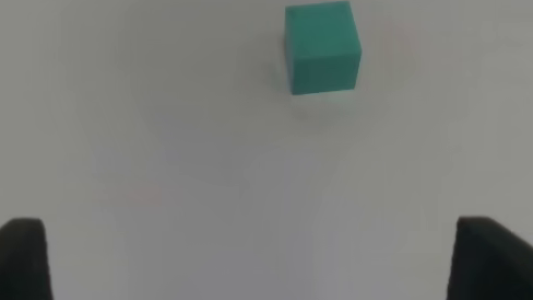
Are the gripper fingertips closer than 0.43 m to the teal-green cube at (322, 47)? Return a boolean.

true

